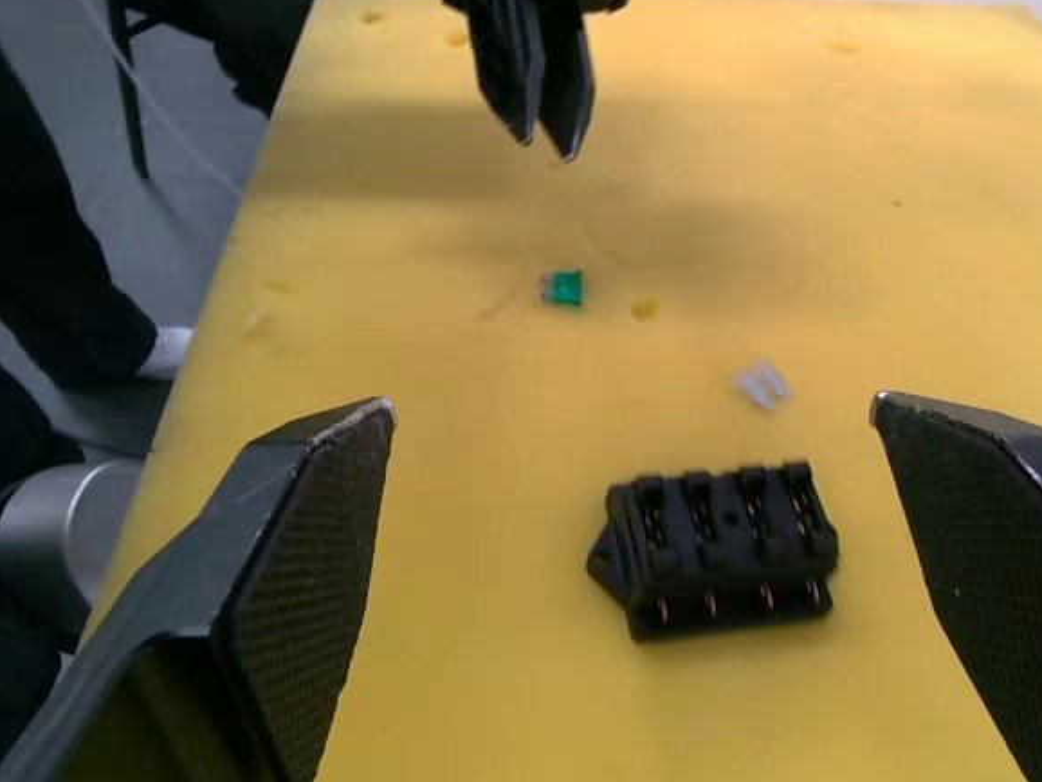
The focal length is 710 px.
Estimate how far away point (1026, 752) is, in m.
0.071
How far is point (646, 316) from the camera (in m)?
0.304
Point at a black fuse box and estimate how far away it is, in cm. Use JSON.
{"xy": [700, 550], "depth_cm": 20.9}
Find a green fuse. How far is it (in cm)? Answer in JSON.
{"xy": [559, 285], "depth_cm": 30.5}
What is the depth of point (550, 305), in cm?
30.2
